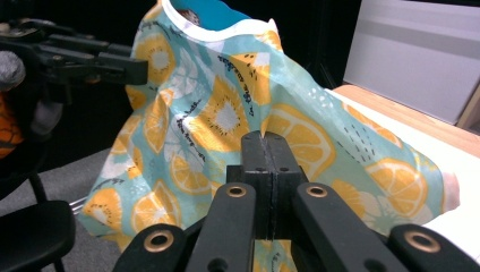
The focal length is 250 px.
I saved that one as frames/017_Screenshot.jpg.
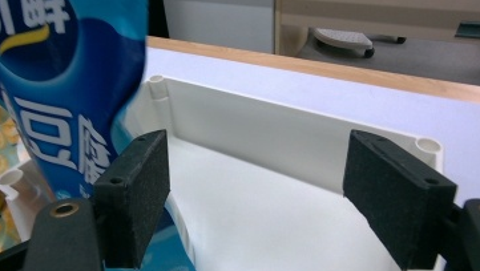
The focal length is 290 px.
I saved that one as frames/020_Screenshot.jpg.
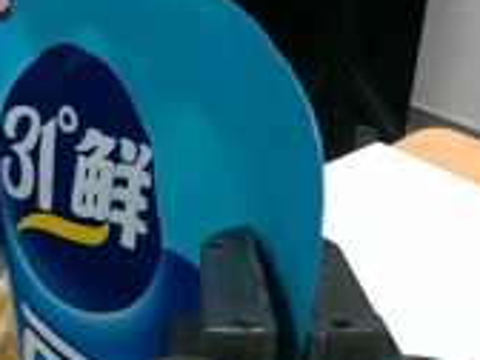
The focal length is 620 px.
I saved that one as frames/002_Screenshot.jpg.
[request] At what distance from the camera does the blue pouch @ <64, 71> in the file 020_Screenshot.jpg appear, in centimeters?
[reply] Roughly 13.3 centimeters.
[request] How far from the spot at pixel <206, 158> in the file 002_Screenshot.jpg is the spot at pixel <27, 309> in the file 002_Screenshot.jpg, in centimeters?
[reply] Roughly 9.2 centimeters.
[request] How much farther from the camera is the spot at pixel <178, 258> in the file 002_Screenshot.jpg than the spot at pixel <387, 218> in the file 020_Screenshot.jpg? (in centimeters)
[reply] 4.5 centimeters.
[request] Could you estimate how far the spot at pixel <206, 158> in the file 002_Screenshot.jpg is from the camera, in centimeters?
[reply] Roughly 11.4 centimeters.
